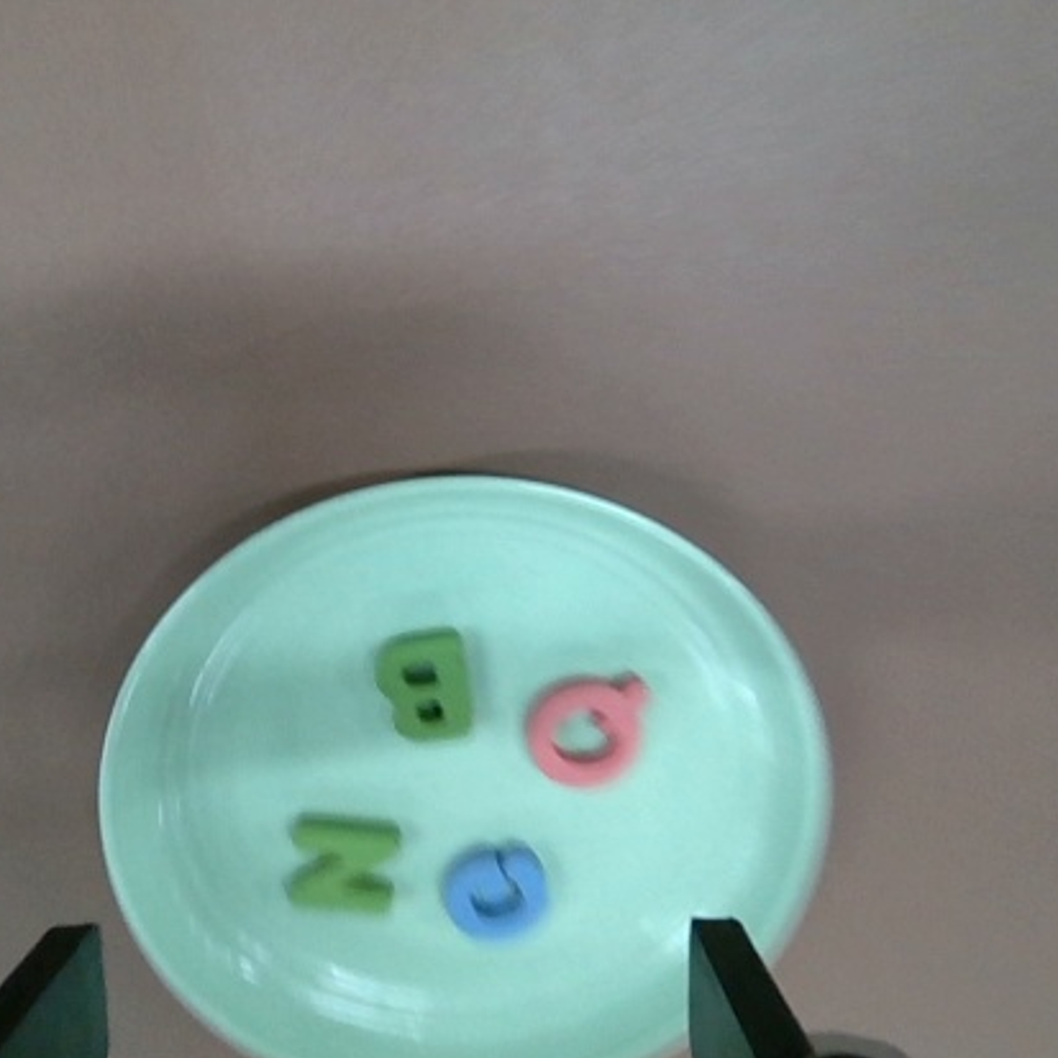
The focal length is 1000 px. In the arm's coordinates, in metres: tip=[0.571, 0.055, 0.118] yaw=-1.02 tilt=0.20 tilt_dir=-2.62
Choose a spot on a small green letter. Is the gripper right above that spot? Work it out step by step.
Small green letter: at (418, 669)
Spot straight below the gripper: (419, 666)
Gap right in the picture ≈ -0.001 m
Gap up in the picture ≈ -0.004 m
Picture right, in the arm's axes = (cos(yaw), sin(yaw)) = (cos(-1.02), sin(-1.02)) = (0.523, -0.852)
Picture up, in the arm's axes = (-sin(yaw), cos(yaw)) = (0.852, 0.523)
Move = gap right * picture right + gap up * picture up = -0.001 * (0.523, -0.852) + (-0.004) * (0.852, 0.523) = (-0.004, -0.001) m
New position = tip + move = (0.571, 0.055) + (-0.004, -0.001) = (0.567, 0.054) m
Distance to move = sqrt((-0.004)^2 + (-0.001)^2) = 0.004 m
Lined up (within 0.02 m)? 0.004 < 0.02, so yes
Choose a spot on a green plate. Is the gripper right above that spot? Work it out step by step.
Green plate: at (254, 716)
Spot straight below the gripper: (419, 666)
Gap right in the picture ≈ -0.048 m
Gap up in the picture ≈ -0.017 m
Picture right, in the arm's axes = (cos(yaw), sin(yaw)) = (cos(-1.02), sin(-1.02)) = (0.523, -0.852)
Picture up, in the arm's axes = (-sin(yaw), cos(yaw)) = (0.852, 0.523)
Move = gap right * picture right + gap up * picture up = -0.048 * (0.523, -0.852) + (-0.017) * (0.852, 0.523) = (-0.040, 0.032) m
New position = tip + move = (0.571, 0.055) + (-0.040, 0.032) = (0.531, 0.087) m
Distance to move = sqrt((-0.040)^2 + 0.032^2) = 0.051 m
Lined up (within 0.02 m)? 0.051 >= 0.02, so no
